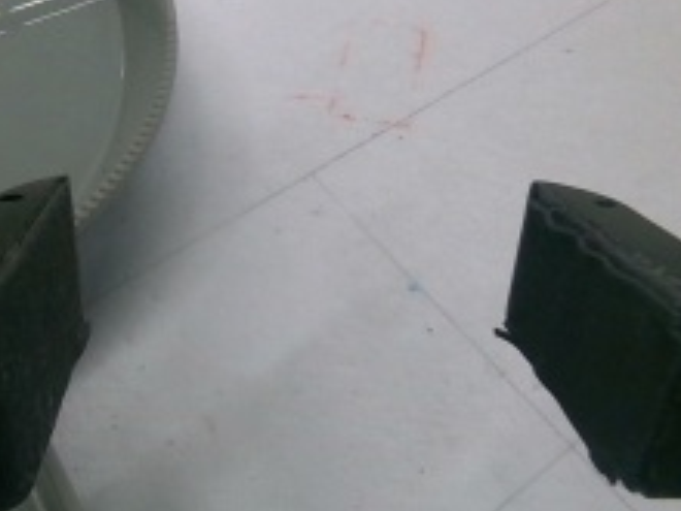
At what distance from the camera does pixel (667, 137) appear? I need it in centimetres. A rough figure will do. 20
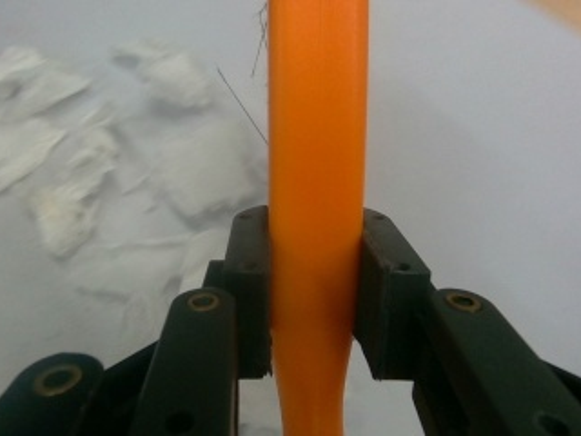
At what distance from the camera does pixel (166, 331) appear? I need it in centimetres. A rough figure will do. 6
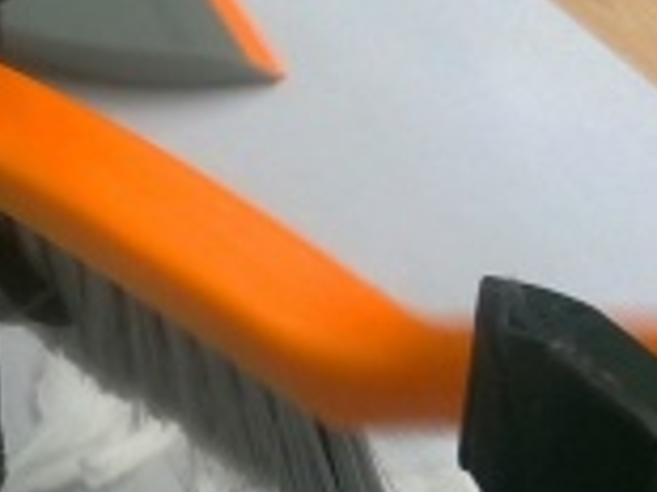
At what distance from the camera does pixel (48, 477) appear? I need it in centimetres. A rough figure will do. 26
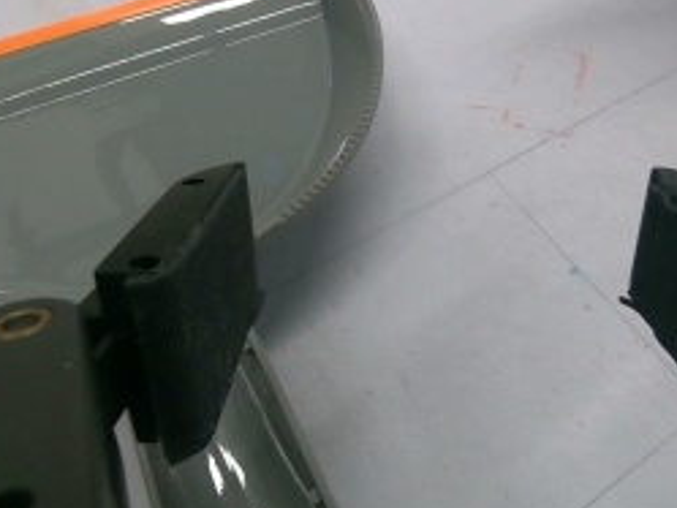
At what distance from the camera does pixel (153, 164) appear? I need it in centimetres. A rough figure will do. 20
